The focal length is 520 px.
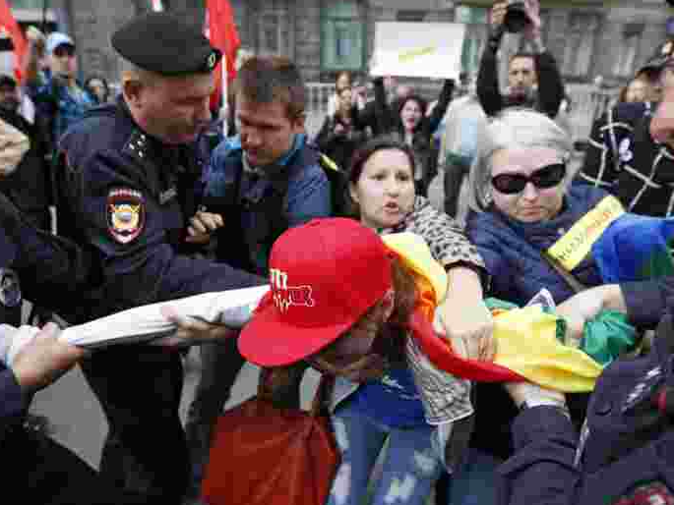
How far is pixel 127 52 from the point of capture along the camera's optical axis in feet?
6.08

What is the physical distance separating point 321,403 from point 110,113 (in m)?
1.29

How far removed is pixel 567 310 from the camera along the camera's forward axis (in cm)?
137

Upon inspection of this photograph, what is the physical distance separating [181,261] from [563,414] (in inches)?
49.4

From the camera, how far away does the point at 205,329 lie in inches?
56.4

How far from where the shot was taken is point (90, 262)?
185 centimetres

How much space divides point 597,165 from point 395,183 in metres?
1.70

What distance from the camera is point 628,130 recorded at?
9.99ft

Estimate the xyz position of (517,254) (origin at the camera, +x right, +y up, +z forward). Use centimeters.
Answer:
(56, -1, 164)

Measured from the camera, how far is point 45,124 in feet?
17.4

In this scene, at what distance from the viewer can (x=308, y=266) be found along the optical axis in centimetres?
121

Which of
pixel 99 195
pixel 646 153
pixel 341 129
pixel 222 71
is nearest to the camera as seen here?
pixel 99 195

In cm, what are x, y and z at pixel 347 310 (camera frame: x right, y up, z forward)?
(3, -14, 124)

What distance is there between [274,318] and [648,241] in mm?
1097

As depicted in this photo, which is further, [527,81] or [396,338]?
[527,81]

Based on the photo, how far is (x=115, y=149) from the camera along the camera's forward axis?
1802 mm

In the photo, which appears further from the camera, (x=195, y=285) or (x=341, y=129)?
(x=341, y=129)

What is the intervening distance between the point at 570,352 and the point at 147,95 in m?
1.62

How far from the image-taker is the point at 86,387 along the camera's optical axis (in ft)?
10.8

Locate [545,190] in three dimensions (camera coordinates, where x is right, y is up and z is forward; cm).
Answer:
(65, 19, 165)

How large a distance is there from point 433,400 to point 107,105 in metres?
1.59

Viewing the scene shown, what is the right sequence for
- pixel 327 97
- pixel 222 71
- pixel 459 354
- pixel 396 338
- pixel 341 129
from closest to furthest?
pixel 459 354, pixel 396 338, pixel 222 71, pixel 341 129, pixel 327 97

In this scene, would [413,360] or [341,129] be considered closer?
[413,360]
